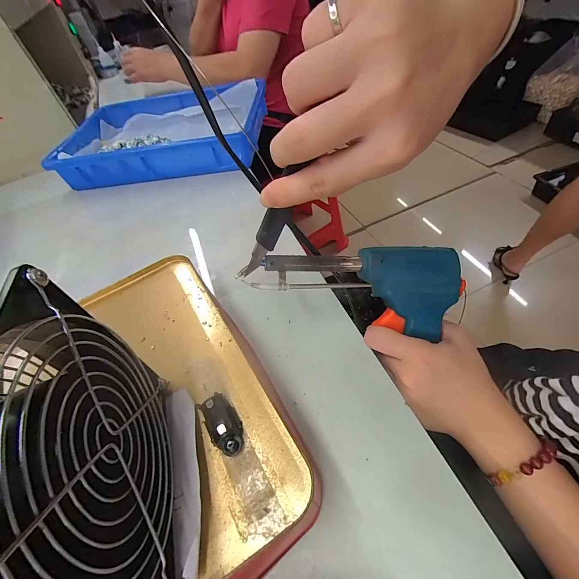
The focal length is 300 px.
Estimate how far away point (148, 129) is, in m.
0.548
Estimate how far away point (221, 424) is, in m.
0.174
